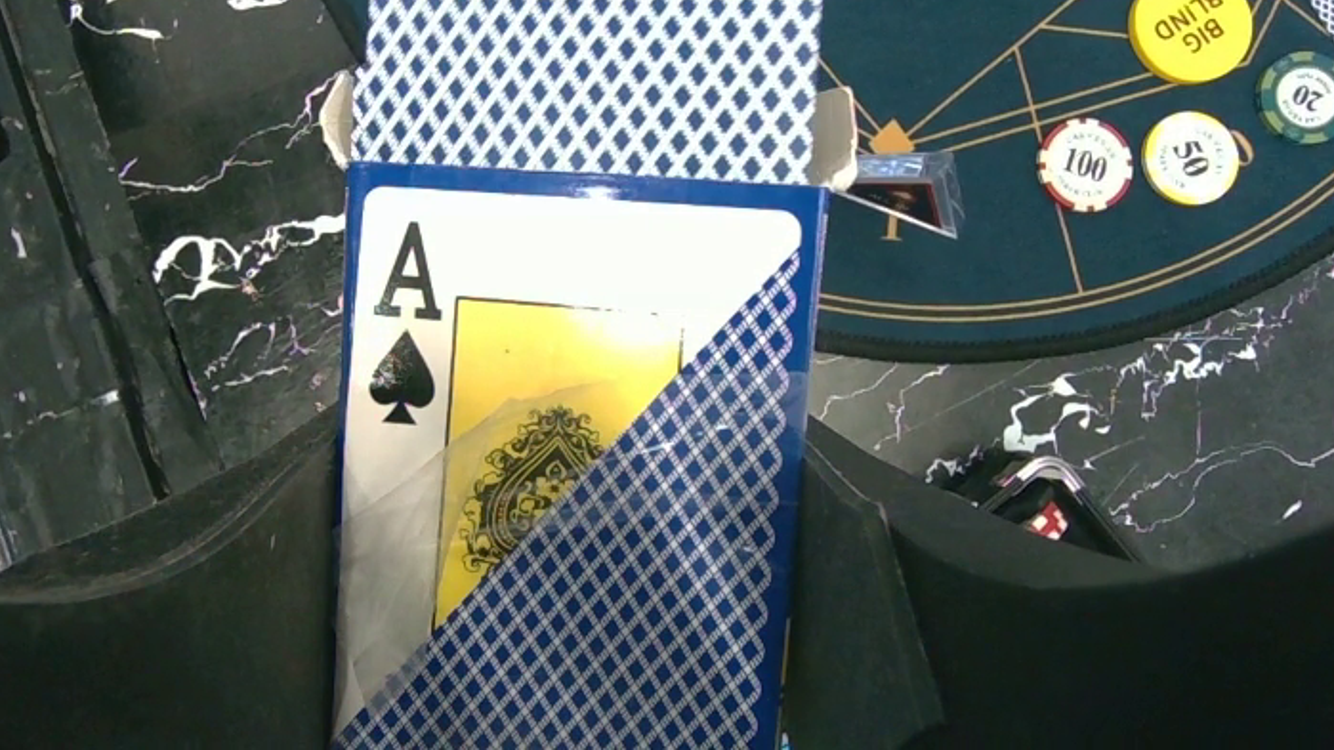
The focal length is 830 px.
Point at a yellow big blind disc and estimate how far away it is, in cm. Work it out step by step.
Location: (1193, 10)
Endpoints: (1130, 24), (1252, 24)
Apparent size = 1252 - 1130 = 122 px
Physical size ≈ 5.2 cm
Distance = focal length * physical size / apparent size = 830 * 5.2 / 122 = 35.4 cm
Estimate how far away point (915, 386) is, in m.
0.347
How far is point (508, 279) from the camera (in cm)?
11.2
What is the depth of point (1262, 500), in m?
0.344
